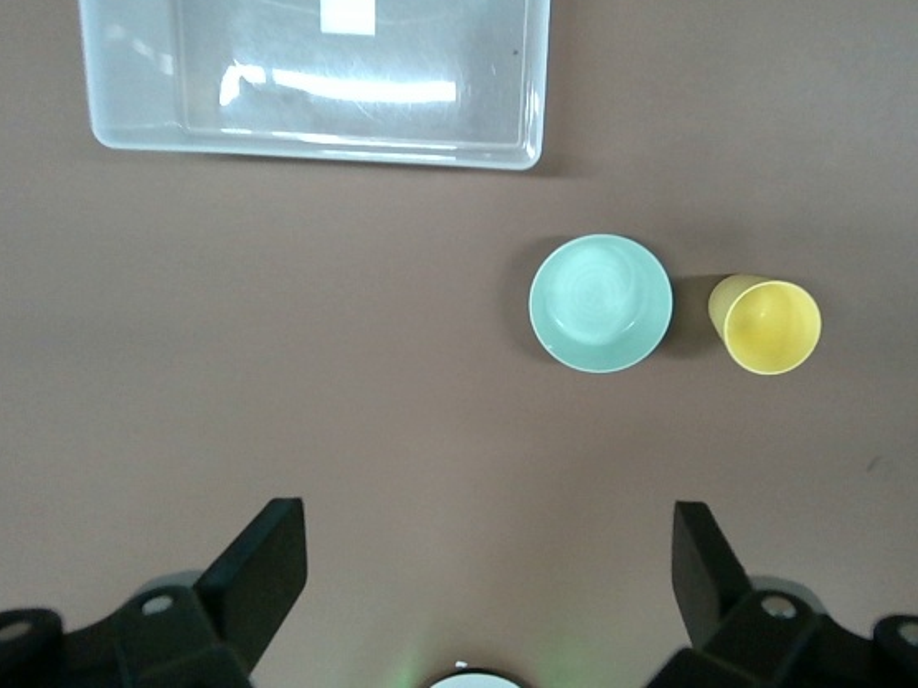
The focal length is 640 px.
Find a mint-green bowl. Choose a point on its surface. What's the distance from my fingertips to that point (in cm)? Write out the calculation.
Where the fingertips would meet: pixel (488, 540), depth ≈ 16.4 cm
Mint-green bowl: pixel (601, 299), depth ≈ 58.1 cm
Ahead = object depth − fingertip depth = 58.1 − 16.4 = 41.7 cm
Right of the fingertips ≈ 7.7 cm
Down from the fingertips ≈ -6.2 cm
Distance = √(ahead² + right² + down²) = √(41.7² + 7.7² + (-6.2)²) = 42.9 cm
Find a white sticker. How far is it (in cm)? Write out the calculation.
Location: (349, 7)
Opposite edges: (321, 10), (375, 10)
Size in pixels = 375 − 321 = 54 px
Physical size ≈ 4.5 cm
Depth = focal length × physical size ÷ size in pixels = 640 × 4.5 ÷ 54 = 53.3 cm
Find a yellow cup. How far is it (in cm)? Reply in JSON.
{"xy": [766, 320], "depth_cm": 55.2}
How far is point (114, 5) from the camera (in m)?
0.465
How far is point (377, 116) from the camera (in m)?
0.543
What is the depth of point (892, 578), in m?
0.649
